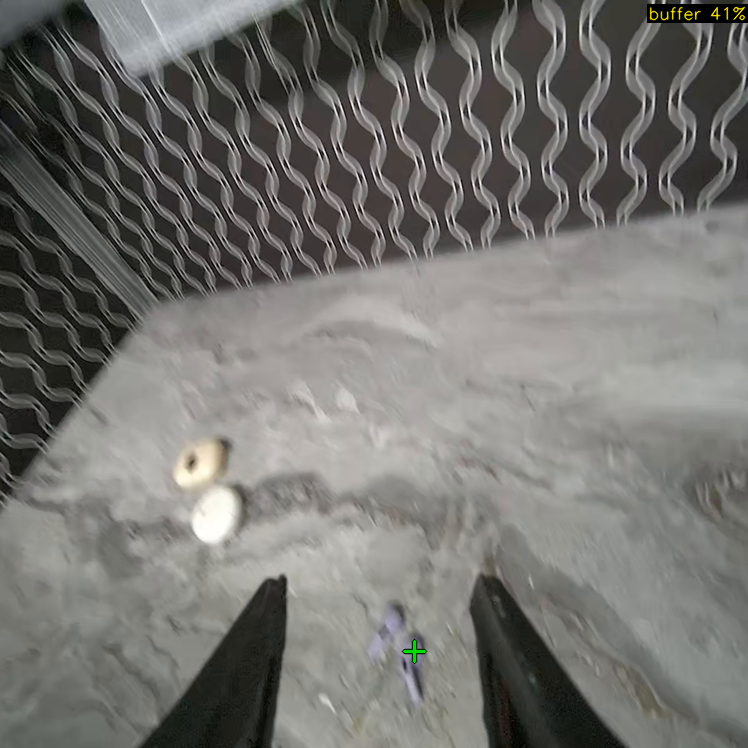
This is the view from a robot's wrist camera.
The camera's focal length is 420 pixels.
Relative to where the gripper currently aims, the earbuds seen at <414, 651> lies 3 centimetres to the right and 21 centimetres down.
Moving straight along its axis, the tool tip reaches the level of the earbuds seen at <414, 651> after 11 centimetres.
